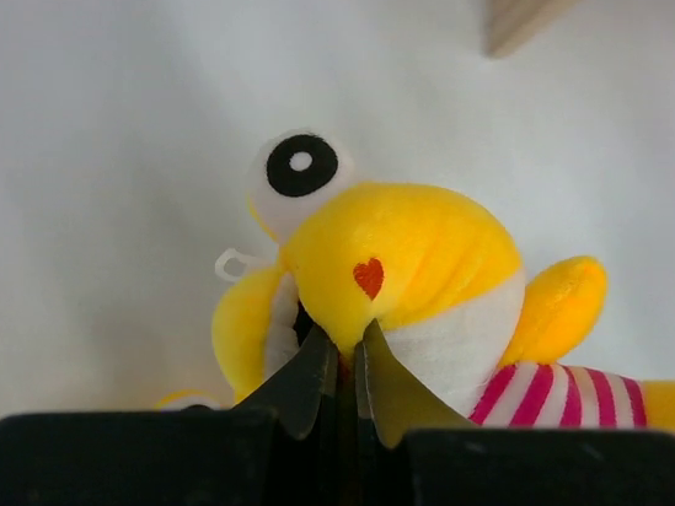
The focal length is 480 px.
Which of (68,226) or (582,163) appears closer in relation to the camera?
(68,226)

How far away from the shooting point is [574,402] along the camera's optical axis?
0.140m

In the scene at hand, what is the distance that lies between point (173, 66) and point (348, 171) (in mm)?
205

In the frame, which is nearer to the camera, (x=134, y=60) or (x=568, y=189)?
(x=134, y=60)

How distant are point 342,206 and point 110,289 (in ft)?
0.728

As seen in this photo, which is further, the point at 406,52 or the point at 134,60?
the point at 406,52

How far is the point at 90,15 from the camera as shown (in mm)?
297

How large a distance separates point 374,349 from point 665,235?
0.349 metres

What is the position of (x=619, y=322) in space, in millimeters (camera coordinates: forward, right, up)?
(356, 213, -53)

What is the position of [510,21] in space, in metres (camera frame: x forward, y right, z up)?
(0.324, 0.117, 0.156)

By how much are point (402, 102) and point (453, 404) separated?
237 mm

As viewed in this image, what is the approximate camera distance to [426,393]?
8.6 centimetres

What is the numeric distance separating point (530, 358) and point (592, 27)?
301 millimetres

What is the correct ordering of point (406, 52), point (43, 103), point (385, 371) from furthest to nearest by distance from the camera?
1. point (406, 52)
2. point (43, 103)
3. point (385, 371)

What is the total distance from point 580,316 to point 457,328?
0.156ft

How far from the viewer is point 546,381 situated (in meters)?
0.147

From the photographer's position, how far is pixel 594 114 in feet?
1.144

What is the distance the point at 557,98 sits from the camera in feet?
1.129

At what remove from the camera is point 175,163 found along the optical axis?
1.004 ft

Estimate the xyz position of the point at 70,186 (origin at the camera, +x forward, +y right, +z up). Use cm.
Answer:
(29.7, -16.4, 4.1)

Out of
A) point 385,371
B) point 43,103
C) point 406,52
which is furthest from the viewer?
point 406,52

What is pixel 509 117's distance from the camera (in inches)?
13.35

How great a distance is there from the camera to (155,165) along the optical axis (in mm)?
304
